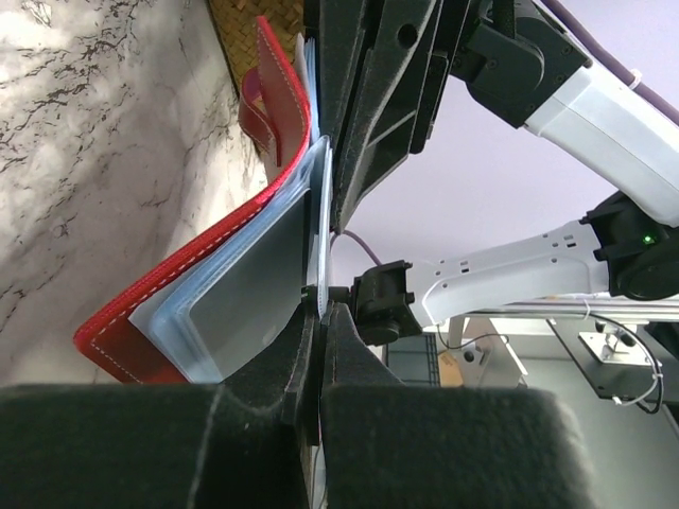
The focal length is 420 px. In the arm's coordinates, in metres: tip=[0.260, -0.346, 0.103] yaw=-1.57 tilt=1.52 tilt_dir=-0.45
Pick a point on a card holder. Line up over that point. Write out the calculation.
Card holder: pixel (107, 338)
Going straight down, the gripper lands at: (93, 315)
Offset right in the image ≈ -0.053 m (as if seen from straight overhead; perspective puts the point's pixel right of the landing spot)
Offset up in the image ≈ -0.012 m
Image right, in the arm's axes = (cos(yaw), sin(yaw)) = (cos(-1.57), sin(-1.57)) = (0.001, -1.000)
Image up, in the arm's axes = (-sin(yaw), cos(yaw)) = (1.000, 0.001)
Move = offset right * image right + offset up * image up = -0.053 * (0.001, -1.000) + (-0.012) * (1.000, 0.001) = (-0.012, 0.053) m
Target = tip + move = (0.260, -0.346) + (-0.012, 0.053) = (0.248, -0.293) m
Length of the move = sqrt((-0.012)^2 + 0.053^2) = 0.054 m
Lined up already (within 0.02 m)? 0.054 >= 0.02, so no
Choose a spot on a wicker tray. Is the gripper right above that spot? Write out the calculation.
Wicker tray: pixel (237, 23)
Going straight down, the gripper lands at: (93, 315)
Offset right in the image ≈ 0.057 m
Offset up in the image ≈ 0.186 m
Image right, in the arm's axes = (cos(yaw), sin(yaw)) = (cos(-1.57), sin(-1.57)) = (0.001, -1.000)
Image up, in the arm's axes = (-sin(yaw), cos(yaw)) = (1.000, 0.001)
Move = offset right * image right + offset up * image up = 0.057 * (0.001, -1.000) + 0.186 * (1.000, 0.001) = (0.186, -0.057) m
Target = tip + move = (0.260, -0.346) + (0.186, -0.057) = (0.446, -0.403) m
Length of the move = sqrt(0.186^2 + (-0.057)^2) = 0.195 m
Lined up (within 0.02 m)? 0.195 >= 0.02, so no
